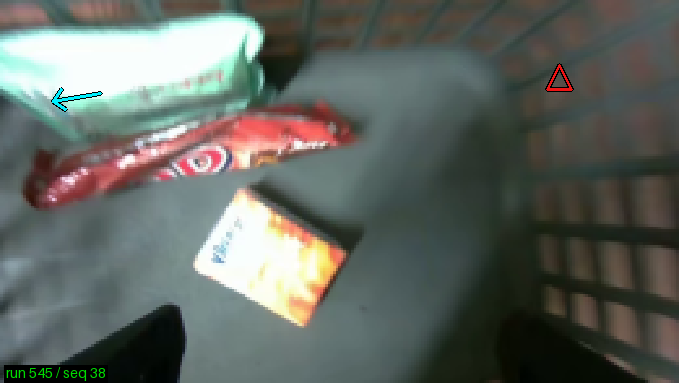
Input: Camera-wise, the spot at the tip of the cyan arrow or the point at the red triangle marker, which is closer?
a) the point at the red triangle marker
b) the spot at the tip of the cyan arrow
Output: b)
